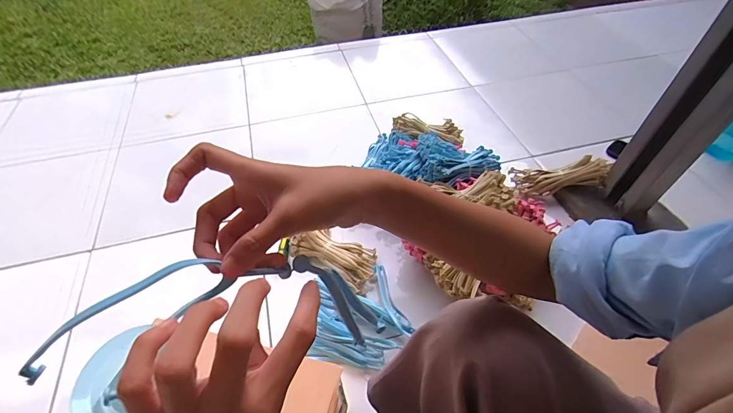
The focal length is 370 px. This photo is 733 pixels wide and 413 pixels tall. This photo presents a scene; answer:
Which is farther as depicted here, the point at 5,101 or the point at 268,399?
the point at 5,101

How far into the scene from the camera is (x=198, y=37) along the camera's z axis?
196.7 centimetres

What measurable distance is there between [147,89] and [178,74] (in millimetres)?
118

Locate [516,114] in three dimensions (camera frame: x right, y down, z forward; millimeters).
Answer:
(566, -348, 1391)

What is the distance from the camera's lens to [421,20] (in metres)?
1.957

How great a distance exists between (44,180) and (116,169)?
6.44 inches

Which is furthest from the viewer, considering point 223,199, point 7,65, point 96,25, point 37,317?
point 96,25

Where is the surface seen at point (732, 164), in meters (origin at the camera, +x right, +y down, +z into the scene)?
(0.959, -0.109, 0.966)

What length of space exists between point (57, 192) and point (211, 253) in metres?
0.984

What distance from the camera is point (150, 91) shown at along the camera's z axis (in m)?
1.242

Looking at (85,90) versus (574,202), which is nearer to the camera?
(574,202)

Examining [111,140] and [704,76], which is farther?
[111,140]

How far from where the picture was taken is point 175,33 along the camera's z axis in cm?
198.5

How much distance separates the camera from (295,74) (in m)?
1.415

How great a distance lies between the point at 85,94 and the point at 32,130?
21.3 centimetres

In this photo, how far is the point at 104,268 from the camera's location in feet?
2.766

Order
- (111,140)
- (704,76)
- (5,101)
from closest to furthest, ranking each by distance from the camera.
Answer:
(704,76) → (111,140) → (5,101)

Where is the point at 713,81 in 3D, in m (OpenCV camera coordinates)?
(0.582, -0.209, 0.618)

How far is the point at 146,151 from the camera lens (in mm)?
1061

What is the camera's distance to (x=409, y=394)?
51.4 centimetres

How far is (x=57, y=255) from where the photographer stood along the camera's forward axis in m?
0.855

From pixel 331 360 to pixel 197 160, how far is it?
55.4 centimetres

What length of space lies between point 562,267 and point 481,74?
177.3 cm
